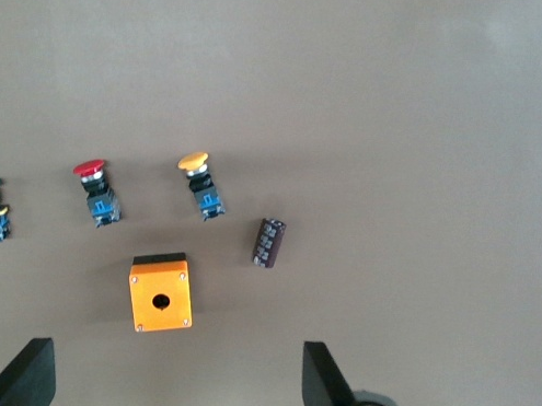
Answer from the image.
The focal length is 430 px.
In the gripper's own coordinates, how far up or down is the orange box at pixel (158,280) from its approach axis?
Down: 3.3 inches.
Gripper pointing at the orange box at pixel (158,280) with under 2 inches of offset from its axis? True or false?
False.
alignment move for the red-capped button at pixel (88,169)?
Left: 5.2 inches, up: 2.1 inches.
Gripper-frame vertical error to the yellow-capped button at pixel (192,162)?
Up: 2.4 inches.
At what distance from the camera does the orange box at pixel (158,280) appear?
20.5 inches.
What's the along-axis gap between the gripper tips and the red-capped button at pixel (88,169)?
13.9 inches.
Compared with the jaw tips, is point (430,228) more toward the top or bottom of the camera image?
Top.
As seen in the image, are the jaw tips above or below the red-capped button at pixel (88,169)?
Below.
